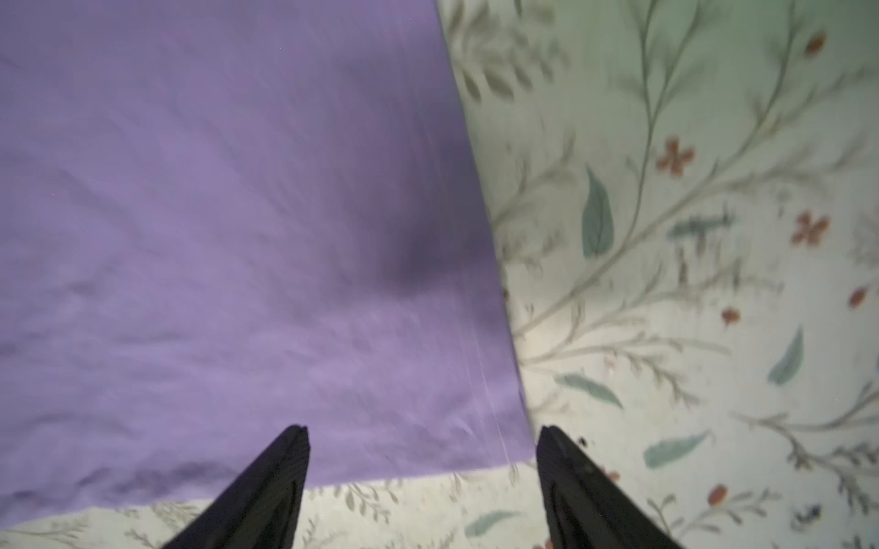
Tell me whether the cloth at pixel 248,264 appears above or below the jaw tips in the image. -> above
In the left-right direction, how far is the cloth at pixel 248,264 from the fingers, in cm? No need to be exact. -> 8 cm left
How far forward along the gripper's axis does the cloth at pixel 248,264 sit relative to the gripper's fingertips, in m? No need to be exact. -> approximately 0.06 m
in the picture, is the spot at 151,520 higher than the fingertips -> no
